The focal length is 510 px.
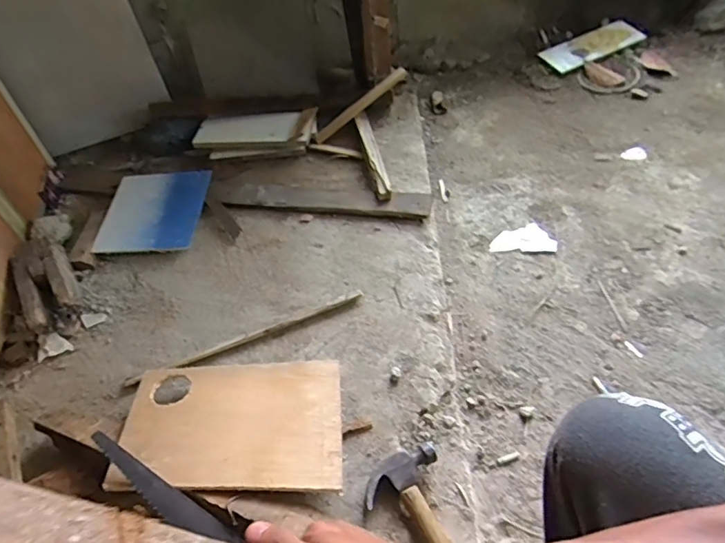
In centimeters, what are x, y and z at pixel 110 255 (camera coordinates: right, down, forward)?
(-54.5, -3.5, 107.4)

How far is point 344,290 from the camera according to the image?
0.977m

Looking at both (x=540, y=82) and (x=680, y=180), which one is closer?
(x=680, y=180)

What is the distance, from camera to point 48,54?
1.177 meters

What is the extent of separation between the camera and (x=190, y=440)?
0.745 m

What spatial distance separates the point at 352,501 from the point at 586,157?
937 mm

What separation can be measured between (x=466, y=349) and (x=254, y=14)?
1.009 meters

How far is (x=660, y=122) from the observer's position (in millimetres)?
1281

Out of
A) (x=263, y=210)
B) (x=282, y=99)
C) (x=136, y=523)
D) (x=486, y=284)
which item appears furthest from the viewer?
(x=282, y=99)

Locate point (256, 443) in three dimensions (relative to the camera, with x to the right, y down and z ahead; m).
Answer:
(-0.156, 0.251, 0.741)

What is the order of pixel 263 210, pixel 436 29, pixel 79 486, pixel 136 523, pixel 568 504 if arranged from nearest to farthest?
pixel 136 523, pixel 568 504, pixel 79 486, pixel 263 210, pixel 436 29

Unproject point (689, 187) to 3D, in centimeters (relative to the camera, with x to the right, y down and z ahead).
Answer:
(67.8, -17.6, 112.9)

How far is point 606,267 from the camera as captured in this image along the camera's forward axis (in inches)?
40.09

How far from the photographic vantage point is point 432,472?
2.510ft

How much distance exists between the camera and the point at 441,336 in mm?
918

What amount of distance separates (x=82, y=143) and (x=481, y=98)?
106.6 centimetres

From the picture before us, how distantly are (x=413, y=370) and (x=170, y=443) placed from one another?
396 millimetres

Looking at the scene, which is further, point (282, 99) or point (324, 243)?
point (282, 99)

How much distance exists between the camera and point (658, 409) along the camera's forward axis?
1.265 feet

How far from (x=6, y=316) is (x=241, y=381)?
51.9cm

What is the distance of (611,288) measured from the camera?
984mm

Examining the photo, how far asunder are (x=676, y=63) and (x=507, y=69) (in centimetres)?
42.0

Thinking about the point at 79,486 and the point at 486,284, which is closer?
the point at 79,486
